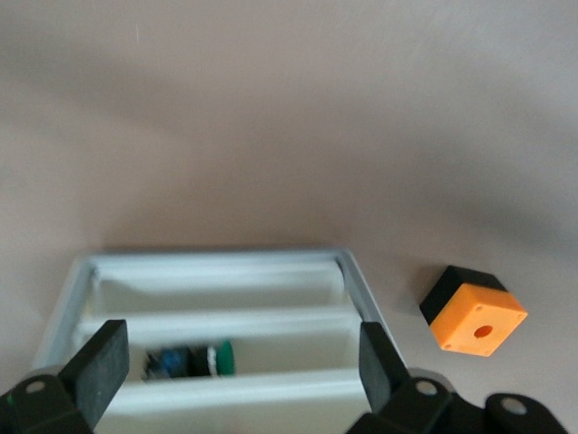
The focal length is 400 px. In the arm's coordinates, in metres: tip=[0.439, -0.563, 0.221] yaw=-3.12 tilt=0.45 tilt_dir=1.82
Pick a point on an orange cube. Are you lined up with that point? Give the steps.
Orange cube: at (475, 310)
Going straight down, the gripper lands at: (228, 139)
Offset right in the picture ≈ 0.252 m
Offset up in the picture ≈ -0.190 m
Picture right, in the arm's axes = (cos(yaw), sin(yaw)) = (cos(-3.12), sin(-3.12)) = (-1.000, -0.022)
Picture up, in the arm's axes = (-sin(yaw), cos(yaw)) = (0.022, -1.000)
Move = offset right * picture right + offset up * picture up = 0.252 * (-1.000, -0.022) + (-0.190) * (0.022, -1.000) = (-0.256, 0.184) m
Goal = tip + move = (0.439, -0.563) + (-0.256, 0.184) = (0.183, -0.379) m
Distance to move = sqrt((-0.256)^2 + 0.184^2) = 0.315 m
Lined up (within 0.02 m)? 0.315 >= 0.02, so no
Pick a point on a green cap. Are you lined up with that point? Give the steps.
Green cap: at (226, 358)
Going straight down, the gripper lands at: (228, 139)
Offset right in the picture ≈ -0.018 m
Offset up in the picture ≈ -0.169 m
Picture right, in the arm's axes = (cos(yaw), sin(yaw)) = (cos(-3.12), sin(-3.12)) = (-1.000, -0.022)
Picture up, in the arm's axes = (-sin(yaw), cos(yaw)) = (0.022, -1.000)
Move = offset right * picture right + offset up * picture up = -0.018 * (-1.000, -0.022) + (-0.169) * (0.022, -1.000) = (0.014, 0.169) m
Goal = tip + move = (0.439, -0.563) + (0.014, 0.169) = (0.453, -0.394) m
Distance to move = sqrt(0.014^2 + 0.169^2) = 0.170 m
Lined up (within 0.02 m)? 0.170 >= 0.02, so no
